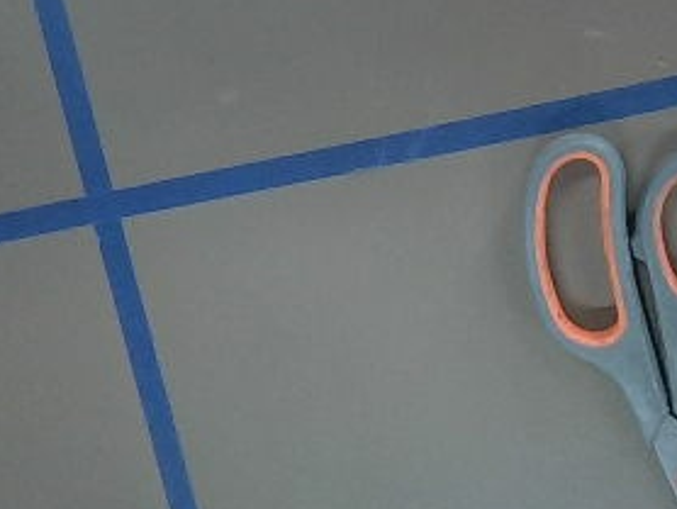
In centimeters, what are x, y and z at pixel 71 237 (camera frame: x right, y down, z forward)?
(-9.1, -0.6, 40.5)

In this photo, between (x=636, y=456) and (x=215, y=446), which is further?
(x=215, y=446)

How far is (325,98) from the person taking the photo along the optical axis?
37.3 centimetres

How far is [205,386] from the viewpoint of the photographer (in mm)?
406

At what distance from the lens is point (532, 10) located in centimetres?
35.2

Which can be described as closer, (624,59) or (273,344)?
(624,59)

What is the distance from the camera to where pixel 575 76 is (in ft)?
1.158

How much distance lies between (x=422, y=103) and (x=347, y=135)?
27 millimetres

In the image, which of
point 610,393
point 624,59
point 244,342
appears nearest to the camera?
point 624,59

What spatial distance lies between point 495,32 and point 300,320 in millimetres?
118

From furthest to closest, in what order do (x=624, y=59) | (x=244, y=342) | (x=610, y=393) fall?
(x=244, y=342)
(x=610, y=393)
(x=624, y=59)

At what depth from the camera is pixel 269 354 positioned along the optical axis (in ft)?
1.305

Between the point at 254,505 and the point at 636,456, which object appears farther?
the point at 254,505

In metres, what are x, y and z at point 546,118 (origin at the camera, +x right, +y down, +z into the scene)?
(0.067, -0.044, 0.358)

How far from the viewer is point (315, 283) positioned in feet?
1.274

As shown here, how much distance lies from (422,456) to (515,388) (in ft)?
0.134

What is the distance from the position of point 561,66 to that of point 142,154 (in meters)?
0.144

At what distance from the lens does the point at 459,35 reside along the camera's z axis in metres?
0.359

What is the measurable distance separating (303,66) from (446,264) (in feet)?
0.264

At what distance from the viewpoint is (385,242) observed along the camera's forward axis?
38.0cm

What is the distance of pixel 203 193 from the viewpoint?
0.390 metres

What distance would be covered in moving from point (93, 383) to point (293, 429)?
0.072m

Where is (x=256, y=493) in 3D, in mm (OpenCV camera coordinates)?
(-28, 83, 411)
